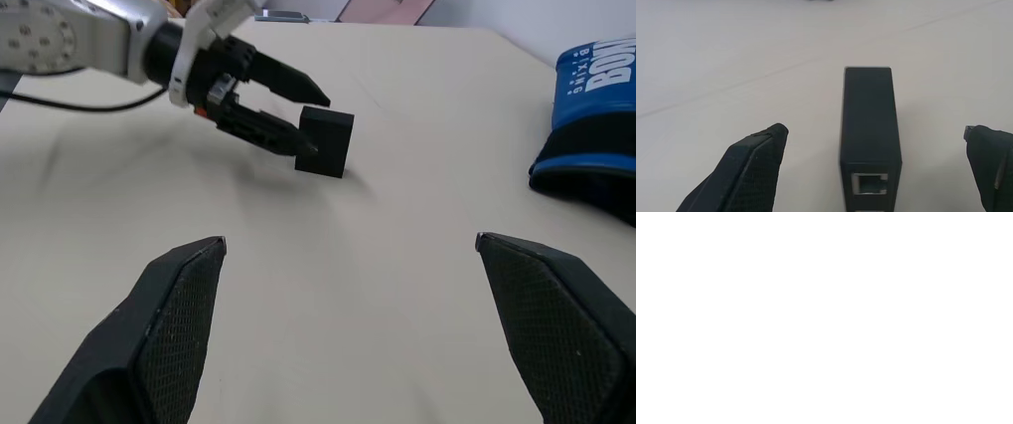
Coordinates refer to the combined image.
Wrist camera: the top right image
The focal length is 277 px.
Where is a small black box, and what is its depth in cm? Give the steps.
Pixel: (871, 152)
Edge pixels: (840, 148), (900, 148)
Span in pixels = 900 - 840 = 60 px
True span: about 1.9 cm
Depth = focal length * true span / span in pixels = 277 * 1.9 / 60 = 8.8 cm
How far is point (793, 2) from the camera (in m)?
0.261
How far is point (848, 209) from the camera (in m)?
0.102
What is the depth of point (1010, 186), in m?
0.069
